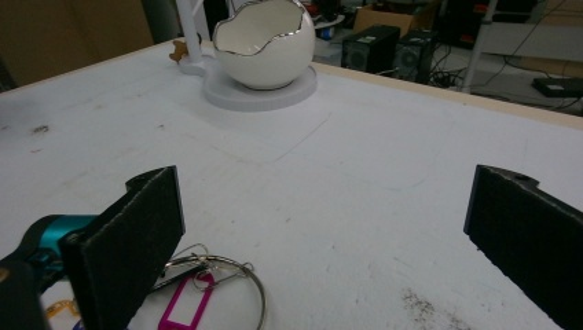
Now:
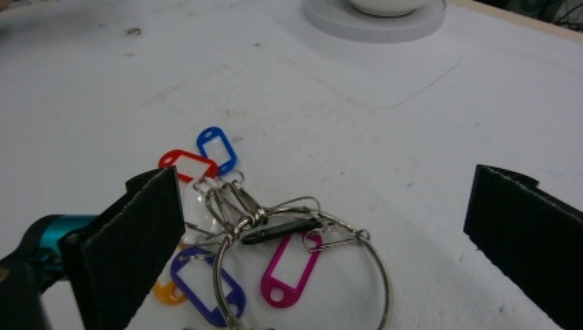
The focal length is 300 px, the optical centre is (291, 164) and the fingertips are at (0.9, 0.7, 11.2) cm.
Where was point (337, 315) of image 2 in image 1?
out of view
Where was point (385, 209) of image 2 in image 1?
[268, 243]
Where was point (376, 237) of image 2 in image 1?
[259, 267]
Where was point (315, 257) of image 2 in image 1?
[208, 295]
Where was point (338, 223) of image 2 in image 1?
[227, 262]
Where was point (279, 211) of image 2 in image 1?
[174, 263]
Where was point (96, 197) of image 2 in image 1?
out of view
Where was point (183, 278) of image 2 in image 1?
out of view
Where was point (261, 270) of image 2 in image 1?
[159, 317]
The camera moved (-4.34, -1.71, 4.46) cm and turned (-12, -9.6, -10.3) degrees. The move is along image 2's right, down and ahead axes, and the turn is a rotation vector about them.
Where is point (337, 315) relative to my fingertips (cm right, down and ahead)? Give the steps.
Match in image 1: out of view, so can't triangulate
Depth by eye ≈ 14.7 cm
Right of the camera = (x − centre x) × depth / focal length = (337 − 291) × 14.7 / 300 = 2.3 cm
Down from the camera = (y − centre y) × depth / focal length = (315 − 164) × 14.7 / 300 = 7.4 cm
Offset = (right, down, depth) − fingertips = (2.3, 7.4, 14.7) − (0.9, 0.7, 11.2) = (1.4, 6.7, 3.5) cm
Between the fingers? no
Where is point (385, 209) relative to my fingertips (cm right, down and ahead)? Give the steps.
Match in image 1: (268, 243)
Lens distortion: small
Corrected for the turn = (268, 243) rotated by (12, 9.6, 10.3) degrees = (310, 178)
Parallax in x = 310 − 385 = -75 px
Pixels from centre = 310 − 291 = 19 px
Depth = (focal length × move right − pixels from centre × move ahead) / parallax = (300 × (-4.34) − 19 × 4.46) / (-75) = (-1302 − 84.74) / (-75) = -1386.74 / (-75) = 18.5 cm
Right of the camera = (x − centre x) × depth / focal length = (385 − 291) × 18.5 / 300 = 5.8 cm
Down from the camera = (y − centre y) × depth / focal length = (209 − 164) × 18.5 / 300 = 2.8 cm
Offset = (right, down, depth) − fingertips = (5.8, 2.8, 18.5) − (0.9, 0.7, 11.2) = (4.9, 2.1, 7.3) cm
Between the fingers? no
